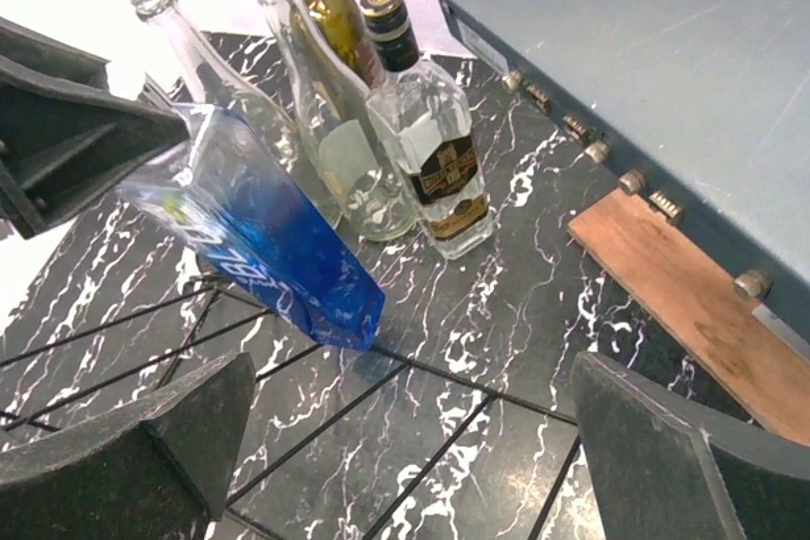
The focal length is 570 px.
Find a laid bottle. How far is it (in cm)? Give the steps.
Position in the image: (419, 102)
Opposite edges: (381, 139), (466, 98)
Span in pixels = √((466 - 381)² + (139 - 98)²) = 94 px
Physical span ≈ 7.4 cm
Depth = focal length × physical span / span in pixels = 570 × 7.4 / 94 = 44.9 cm
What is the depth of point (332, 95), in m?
0.477
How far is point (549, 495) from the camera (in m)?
0.465
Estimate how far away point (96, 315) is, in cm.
67.7
